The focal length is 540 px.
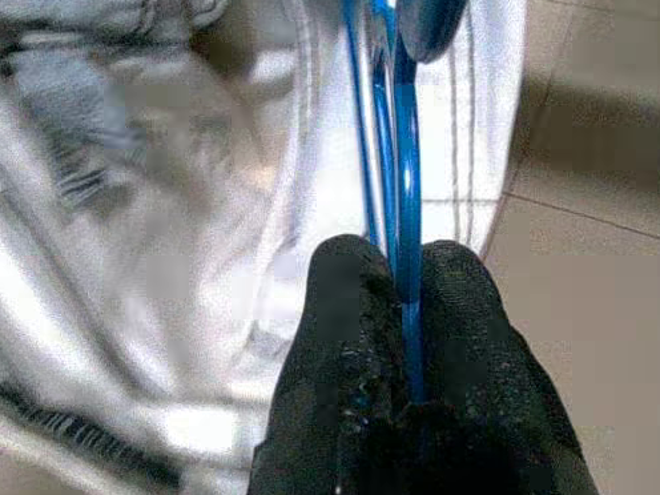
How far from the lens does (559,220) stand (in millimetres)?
854

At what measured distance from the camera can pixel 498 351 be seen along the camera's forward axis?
6.6 cm

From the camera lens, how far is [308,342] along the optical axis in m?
0.069

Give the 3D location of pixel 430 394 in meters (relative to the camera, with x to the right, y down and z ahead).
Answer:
(0.013, 0.018, 0.067)

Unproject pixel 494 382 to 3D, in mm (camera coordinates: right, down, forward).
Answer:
(19, 16, 62)

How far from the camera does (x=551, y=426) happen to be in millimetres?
60

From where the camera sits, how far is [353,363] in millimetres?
62

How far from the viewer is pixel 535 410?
6.0 centimetres

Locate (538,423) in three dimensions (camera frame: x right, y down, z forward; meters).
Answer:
(0.023, 0.020, 0.059)

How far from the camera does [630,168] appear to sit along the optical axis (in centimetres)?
86.8

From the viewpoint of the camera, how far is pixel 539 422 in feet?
0.195

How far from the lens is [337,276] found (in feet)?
0.255
